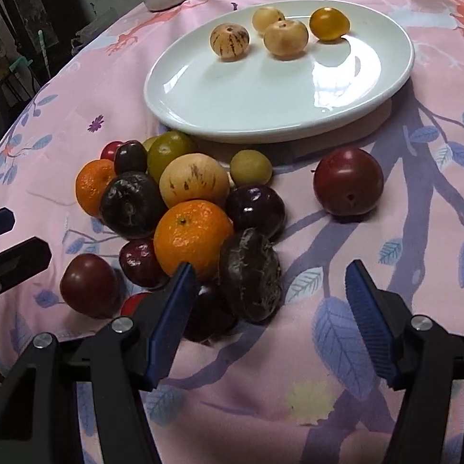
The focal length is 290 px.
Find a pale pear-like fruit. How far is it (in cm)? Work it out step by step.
Position in the image: (194, 180)
Edges: (159, 181), (230, 178)
Size in pixels = √((230 - 159)² + (181 - 178)²) = 71 px
Physical size ≈ 4.2 cm
Distance from the camera = focal length · physical size / size in pixels = 290 · 4.2 / 71 = 17.2 cm
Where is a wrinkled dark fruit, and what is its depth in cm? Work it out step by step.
Position in the image: (251, 281)
Edges: (250, 228), (250, 323)
Size in pixels = 323 - 228 = 95 px
Physical size ≈ 4.5 cm
Distance from the camera = focal length · physical size / size in pixels = 290 · 4.5 / 95 = 13.7 cm
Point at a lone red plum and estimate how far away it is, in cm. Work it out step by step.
Position in the image: (348, 183)
Edges: (318, 202), (378, 163)
Size in pixels = √((378 - 318)² + (202 - 163)²) = 72 px
Physical size ≈ 3.9 cm
Distance from the camera = focal length · physical size / size in pixels = 290 · 3.9 / 72 = 15.7 cm
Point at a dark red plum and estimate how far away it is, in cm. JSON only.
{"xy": [91, 286], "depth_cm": 14.2}
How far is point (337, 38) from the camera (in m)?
0.285
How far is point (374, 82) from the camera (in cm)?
22.7
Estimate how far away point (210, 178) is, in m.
0.162
